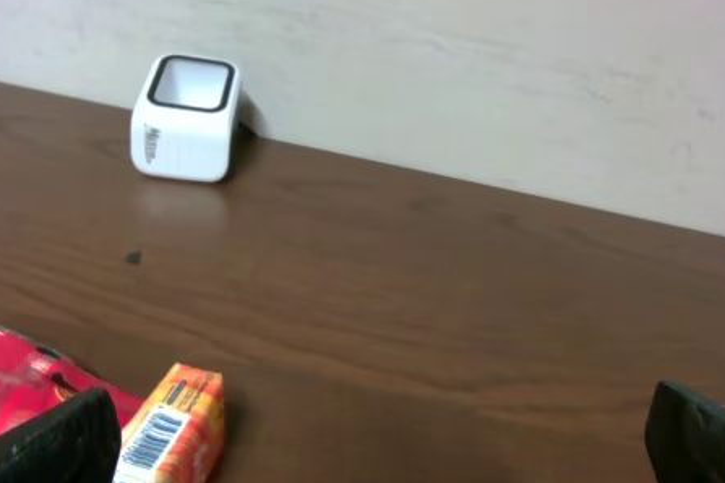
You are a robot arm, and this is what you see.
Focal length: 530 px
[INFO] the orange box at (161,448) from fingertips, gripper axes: left by 0.084 m, down by 0.088 m and forward by 0.081 m
